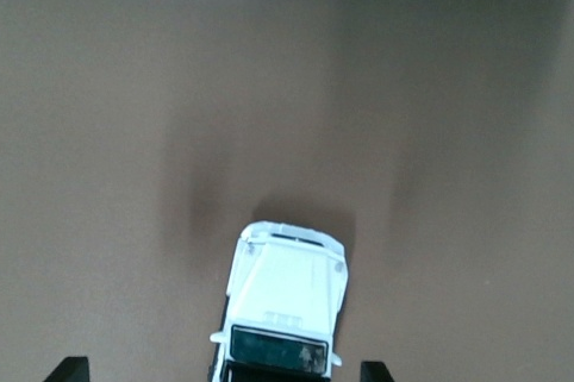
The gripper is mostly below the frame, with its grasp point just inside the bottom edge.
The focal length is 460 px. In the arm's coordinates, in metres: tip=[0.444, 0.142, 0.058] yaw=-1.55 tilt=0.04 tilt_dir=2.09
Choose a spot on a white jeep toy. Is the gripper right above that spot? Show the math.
White jeep toy: at (275, 359)
Spot straight below the gripper: (233, 339)
Gap right in the picture ≈ 0.017 m
Gap up in the picture ≈ -0.007 m
Picture right, in the arm's axes = (cos(yaw), sin(yaw)) = (cos(-1.55), sin(-1.55)) = (0.021, -1.000)
Picture up, in the arm's axes = (-sin(yaw), cos(yaw)) = (1.000, 0.021)
Move = gap right × picture right + gap up × picture up = 0.017 × (0.021, -1.000) + (-0.007) × (1.000, 0.021) = (-0.007, -0.017) m
Target = tip + move = (0.444, 0.142) + (-0.007, -0.017) = (0.437, 0.125) m
Distance to move = √((-0.007)² + (-0.017)²) = 0.018 m
Lined up (within 0.02 m)? 0.018 < 0.02, so yes
